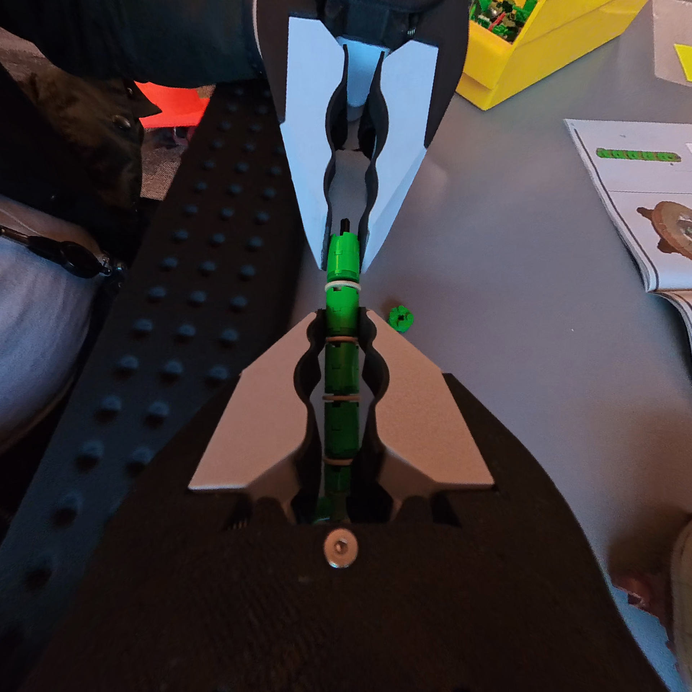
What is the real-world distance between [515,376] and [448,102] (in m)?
0.153

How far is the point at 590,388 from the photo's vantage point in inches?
7.23

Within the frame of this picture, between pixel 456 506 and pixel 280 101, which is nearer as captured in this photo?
pixel 456 506

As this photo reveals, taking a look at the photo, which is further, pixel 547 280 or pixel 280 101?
pixel 547 280

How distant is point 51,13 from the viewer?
0.234 metres

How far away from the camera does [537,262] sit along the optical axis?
0.218 meters

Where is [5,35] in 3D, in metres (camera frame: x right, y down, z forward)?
(-0.811, -0.738, 0.691)

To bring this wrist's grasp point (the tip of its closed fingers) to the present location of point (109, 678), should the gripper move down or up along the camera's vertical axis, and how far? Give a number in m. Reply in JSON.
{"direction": "down", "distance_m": 0.056}

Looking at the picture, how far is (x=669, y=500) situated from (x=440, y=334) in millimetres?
153

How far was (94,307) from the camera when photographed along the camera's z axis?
269 millimetres

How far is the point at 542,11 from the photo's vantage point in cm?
21.1

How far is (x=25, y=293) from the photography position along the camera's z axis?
211mm

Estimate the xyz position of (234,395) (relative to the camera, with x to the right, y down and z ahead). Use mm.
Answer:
(-34, 15, 89)

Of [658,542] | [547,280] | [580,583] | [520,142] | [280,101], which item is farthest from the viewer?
[520,142]

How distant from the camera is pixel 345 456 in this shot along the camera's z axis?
4.73 inches

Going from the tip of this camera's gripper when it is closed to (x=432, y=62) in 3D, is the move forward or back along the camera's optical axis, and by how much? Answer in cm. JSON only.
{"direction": "back", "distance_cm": 2.3}

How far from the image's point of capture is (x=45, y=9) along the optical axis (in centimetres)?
23.2

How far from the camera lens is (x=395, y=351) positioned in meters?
0.107

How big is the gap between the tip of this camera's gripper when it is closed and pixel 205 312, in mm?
78

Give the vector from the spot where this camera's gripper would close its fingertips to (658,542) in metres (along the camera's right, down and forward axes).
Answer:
(0.167, 0.117, 0.000)

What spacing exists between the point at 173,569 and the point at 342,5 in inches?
7.86

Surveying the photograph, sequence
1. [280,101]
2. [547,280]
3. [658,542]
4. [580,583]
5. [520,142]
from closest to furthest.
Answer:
[580,583], [280,101], [658,542], [547,280], [520,142]

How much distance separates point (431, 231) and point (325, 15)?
0.441 feet

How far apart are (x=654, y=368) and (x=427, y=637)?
24.5cm

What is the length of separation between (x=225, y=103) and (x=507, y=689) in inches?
13.04

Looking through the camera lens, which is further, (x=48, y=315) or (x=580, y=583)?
(x=48, y=315)

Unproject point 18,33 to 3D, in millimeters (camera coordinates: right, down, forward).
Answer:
(-281, -268, 249)
